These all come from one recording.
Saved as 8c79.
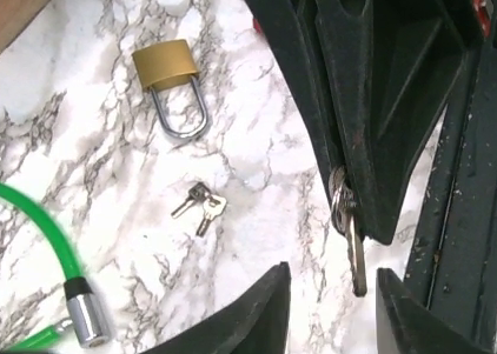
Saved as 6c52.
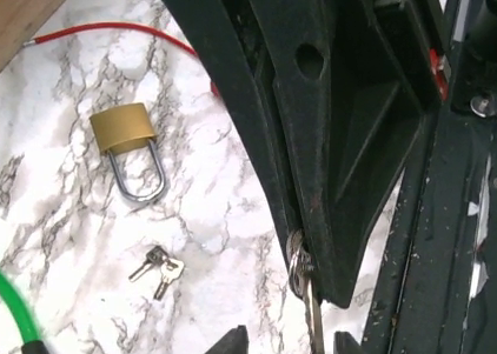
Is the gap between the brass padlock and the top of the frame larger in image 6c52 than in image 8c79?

yes

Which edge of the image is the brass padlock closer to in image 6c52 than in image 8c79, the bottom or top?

bottom

